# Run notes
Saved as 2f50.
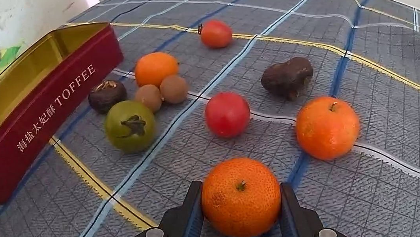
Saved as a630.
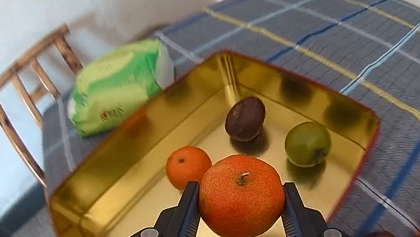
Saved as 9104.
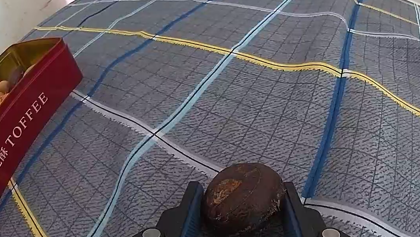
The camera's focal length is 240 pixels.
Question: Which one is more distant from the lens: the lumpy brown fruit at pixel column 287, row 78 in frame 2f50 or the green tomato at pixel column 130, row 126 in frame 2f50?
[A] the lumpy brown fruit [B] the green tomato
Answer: A

